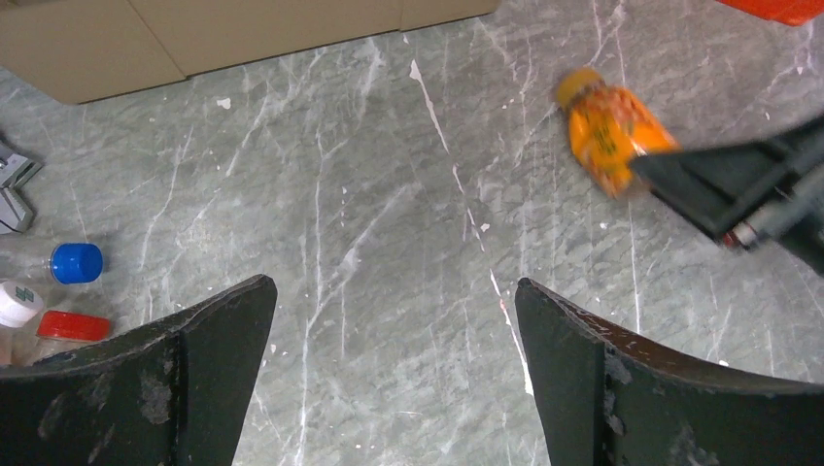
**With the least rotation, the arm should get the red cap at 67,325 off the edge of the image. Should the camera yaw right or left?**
Right

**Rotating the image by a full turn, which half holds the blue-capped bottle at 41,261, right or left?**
Left

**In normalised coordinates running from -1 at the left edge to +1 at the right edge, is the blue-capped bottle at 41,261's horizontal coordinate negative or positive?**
Negative

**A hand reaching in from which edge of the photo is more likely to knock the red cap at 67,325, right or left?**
Left

